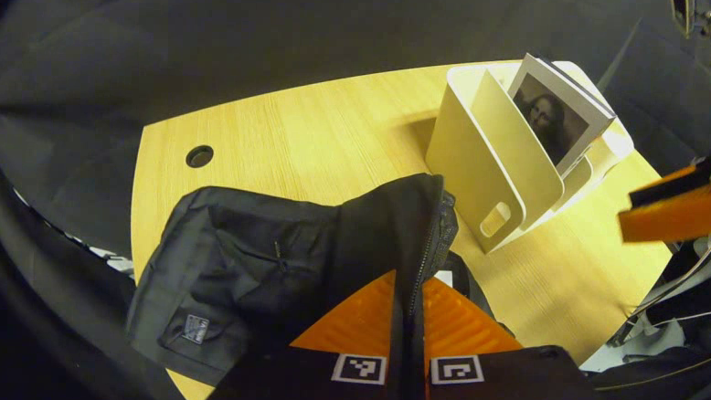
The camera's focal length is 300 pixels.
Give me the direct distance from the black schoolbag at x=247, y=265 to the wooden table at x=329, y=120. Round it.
approx 33 cm

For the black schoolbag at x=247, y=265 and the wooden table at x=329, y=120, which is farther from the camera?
That's the wooden table.

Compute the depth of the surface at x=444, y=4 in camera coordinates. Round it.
Its depth is about 43 cm.

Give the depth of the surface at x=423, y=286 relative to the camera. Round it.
13 cm or so.

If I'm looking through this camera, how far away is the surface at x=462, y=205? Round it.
I'd say 42 cm.

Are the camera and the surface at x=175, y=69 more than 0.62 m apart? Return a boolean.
False

